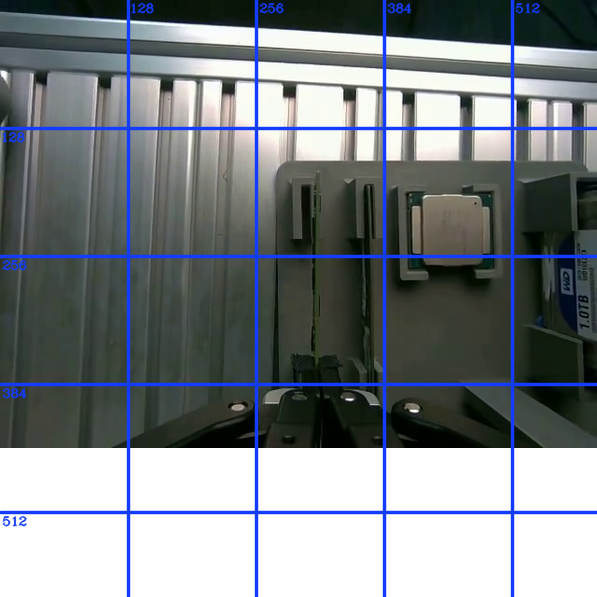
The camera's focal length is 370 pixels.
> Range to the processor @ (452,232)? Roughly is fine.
22 centimeters
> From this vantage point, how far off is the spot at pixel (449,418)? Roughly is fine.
10 centimeters
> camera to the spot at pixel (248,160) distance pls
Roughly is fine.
24 centimeters
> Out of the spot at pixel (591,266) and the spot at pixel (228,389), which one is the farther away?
the spot at pixel (228,389)
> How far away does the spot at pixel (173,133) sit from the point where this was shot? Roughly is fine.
24 centimeters
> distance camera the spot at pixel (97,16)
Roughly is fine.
109 centimeters
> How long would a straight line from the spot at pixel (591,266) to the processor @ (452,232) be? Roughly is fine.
7 centimeters
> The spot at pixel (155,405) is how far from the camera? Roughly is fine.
23 centimeters
